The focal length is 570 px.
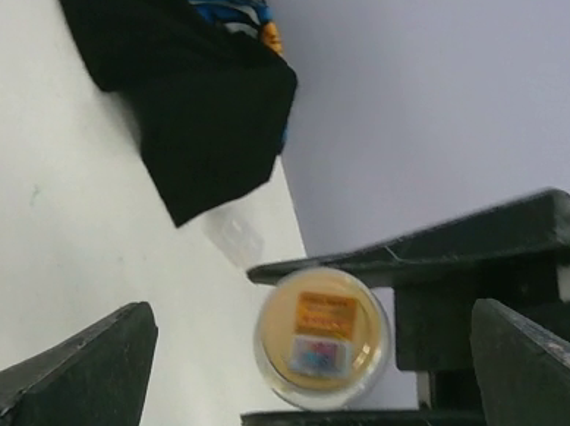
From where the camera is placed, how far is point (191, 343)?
50.2 cm

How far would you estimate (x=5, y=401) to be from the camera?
0.282ft

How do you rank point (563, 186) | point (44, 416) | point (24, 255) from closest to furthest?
point (44, 416) < point (24, 255) < point (563, 186)

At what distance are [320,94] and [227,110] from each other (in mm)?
270

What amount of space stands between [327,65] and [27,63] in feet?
1.388

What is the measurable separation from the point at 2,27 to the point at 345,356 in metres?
0.397

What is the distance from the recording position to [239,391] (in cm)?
53.5

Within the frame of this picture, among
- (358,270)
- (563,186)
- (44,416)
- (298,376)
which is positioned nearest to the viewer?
(44,416)

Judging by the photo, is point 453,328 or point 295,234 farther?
point 295,234

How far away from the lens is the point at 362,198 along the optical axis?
758mm

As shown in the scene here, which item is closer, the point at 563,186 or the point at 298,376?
the point at 298,376

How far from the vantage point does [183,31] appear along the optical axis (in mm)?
549

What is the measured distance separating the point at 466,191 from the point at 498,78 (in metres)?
0.137

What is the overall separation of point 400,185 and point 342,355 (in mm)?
582

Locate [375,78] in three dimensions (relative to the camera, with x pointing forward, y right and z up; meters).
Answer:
(0.742, 0.118, 0.174)

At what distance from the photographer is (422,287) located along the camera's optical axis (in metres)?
0.247

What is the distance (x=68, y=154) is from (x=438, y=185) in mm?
437

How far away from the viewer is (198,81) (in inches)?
20.31

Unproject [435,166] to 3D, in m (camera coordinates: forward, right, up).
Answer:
(0.705, 0.188, 0.058)

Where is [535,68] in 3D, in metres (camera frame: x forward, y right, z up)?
(0.643, 0.286, 0.166)

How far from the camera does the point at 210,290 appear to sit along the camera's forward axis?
544 mm

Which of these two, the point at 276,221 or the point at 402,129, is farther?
the point at 402,129

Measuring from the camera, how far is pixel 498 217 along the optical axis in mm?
200
